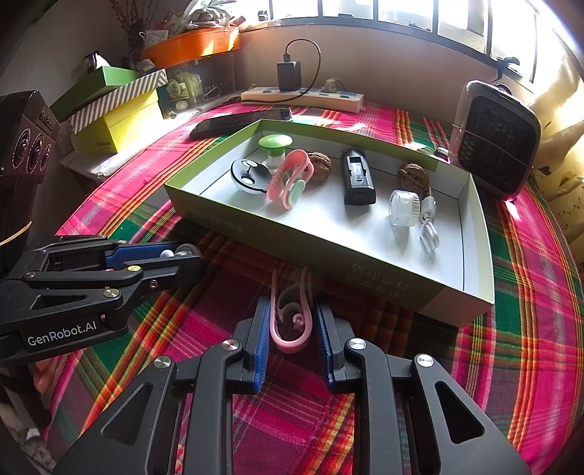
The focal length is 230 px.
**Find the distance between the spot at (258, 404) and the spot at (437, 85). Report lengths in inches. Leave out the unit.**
24

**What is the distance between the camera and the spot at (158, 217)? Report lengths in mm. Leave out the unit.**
191

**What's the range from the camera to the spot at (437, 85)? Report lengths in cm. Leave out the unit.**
33

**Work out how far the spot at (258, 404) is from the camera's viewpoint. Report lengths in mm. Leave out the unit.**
95

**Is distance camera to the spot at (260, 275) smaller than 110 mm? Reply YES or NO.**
NO

